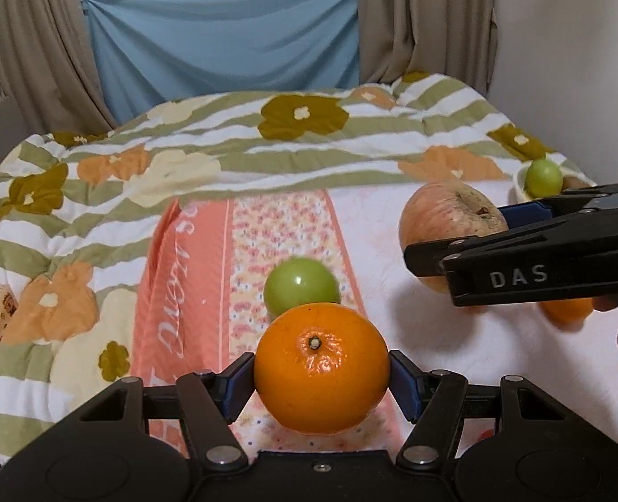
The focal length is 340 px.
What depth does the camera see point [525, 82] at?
41.4 in.
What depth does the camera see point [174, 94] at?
51.2 in.
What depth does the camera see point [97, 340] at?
18.5 in.
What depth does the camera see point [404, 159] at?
31.4 in.
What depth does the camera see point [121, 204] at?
28.8 in.
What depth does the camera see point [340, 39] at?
50.9 in.
